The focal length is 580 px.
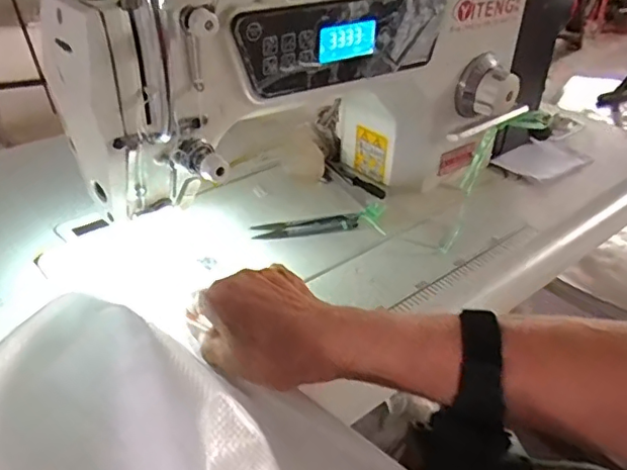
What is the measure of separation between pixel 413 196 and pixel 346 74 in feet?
0.605

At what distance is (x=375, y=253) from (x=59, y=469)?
30.6 centimetres

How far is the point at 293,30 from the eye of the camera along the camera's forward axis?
413 millimetres

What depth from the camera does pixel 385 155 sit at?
0.586 m

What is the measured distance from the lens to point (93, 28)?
33.5 cm

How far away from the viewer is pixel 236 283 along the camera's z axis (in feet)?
1.234

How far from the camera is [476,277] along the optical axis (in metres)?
0.568

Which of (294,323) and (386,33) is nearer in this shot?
(294,323)

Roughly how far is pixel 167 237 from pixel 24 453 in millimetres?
261

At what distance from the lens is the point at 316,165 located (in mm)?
618

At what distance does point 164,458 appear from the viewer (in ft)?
0.893

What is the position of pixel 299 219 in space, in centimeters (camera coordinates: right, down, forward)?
(-1.3, -1.5, 55.6)

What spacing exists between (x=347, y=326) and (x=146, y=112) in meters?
0.190

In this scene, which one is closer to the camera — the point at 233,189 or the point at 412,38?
the point at 412,38

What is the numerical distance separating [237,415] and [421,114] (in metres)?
0.361

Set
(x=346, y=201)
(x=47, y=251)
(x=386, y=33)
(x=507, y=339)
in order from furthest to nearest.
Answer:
(x=346, y=201)
(x=47, y=251)
(x=386, y=33)
(x=507, y=339)

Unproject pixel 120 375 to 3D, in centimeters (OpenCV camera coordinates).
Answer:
(-10.6, 7.8, 31.9)

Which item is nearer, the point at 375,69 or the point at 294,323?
the point at 294,323

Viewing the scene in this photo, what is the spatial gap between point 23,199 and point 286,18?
0.339 metres

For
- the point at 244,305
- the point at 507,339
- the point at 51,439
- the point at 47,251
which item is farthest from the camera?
the point at 47,251

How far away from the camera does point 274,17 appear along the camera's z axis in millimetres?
399

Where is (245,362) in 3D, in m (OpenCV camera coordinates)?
(-0.042, 0.078, 0.356)

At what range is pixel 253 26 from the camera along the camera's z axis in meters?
0.390
